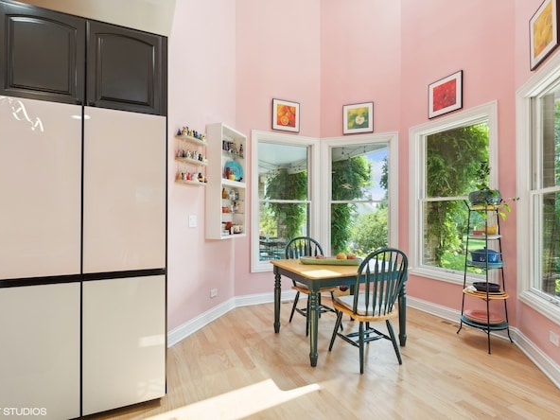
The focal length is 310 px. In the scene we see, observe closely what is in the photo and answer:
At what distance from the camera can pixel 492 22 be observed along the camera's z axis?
318 cm

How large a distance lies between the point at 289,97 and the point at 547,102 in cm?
290

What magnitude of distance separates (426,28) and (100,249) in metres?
4.36

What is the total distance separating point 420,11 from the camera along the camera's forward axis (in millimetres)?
3977

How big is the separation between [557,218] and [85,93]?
3.51 meters

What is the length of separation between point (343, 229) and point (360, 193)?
1.93ft

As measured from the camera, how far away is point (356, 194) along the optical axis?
15.0 feet

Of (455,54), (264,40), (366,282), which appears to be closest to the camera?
(366,282)

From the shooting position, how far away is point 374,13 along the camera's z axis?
14.4 feet

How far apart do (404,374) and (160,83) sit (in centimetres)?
274

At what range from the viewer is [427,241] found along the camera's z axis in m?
3.98

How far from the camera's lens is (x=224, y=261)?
12.7 feet

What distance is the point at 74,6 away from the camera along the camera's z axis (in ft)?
7.61

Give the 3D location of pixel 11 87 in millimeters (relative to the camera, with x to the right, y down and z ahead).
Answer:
(-1442, -659, 1668)

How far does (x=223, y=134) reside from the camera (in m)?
3.70

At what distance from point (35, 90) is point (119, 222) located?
85 centimetres

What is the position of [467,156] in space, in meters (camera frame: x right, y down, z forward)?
(2.15, -0.61, 3.54)

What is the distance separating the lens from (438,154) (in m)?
3.86

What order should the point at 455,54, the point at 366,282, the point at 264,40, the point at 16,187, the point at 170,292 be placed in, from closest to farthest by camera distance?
the point at 16,187
the point at 366,282
the point at 170,292
the point at 455,54
the point at 264,40

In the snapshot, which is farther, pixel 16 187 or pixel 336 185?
pixel 336 185

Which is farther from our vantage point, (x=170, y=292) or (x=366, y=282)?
(x=170, y=292)

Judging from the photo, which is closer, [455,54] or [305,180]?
[455,54]

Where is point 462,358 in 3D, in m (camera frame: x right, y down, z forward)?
(1.55, 1.27, 2.63)
